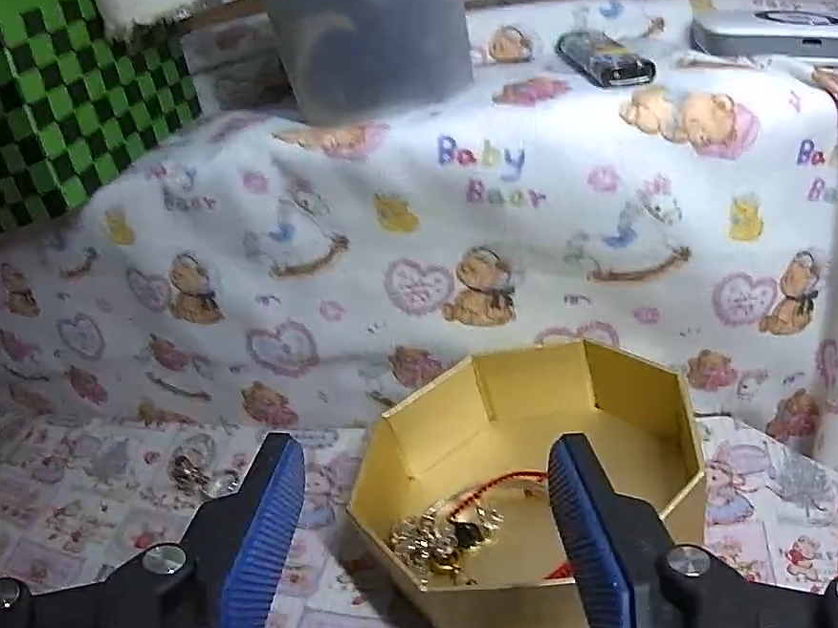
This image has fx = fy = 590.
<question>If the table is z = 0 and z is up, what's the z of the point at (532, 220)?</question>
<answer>10.5 cm.</answer>
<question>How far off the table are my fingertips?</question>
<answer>9.6 cm.</answer>
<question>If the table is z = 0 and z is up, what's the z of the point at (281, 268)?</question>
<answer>9.1 cm.</answer>
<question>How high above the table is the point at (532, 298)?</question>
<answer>6.8 cm.</answer>
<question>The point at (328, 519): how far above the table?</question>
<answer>0.0 cm.</answer>
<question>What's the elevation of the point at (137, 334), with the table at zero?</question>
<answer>6.1 cm.</answer>
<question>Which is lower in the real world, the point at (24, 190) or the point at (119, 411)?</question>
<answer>The point at (119, 411).</answer>
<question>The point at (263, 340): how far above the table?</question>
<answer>5.6 cm.</answer>
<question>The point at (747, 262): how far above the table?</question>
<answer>8.3 cm.</answer>
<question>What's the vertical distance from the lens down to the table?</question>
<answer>19.1 cm.</answer>
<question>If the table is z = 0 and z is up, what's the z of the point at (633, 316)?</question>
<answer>5.8 cm.</answer>
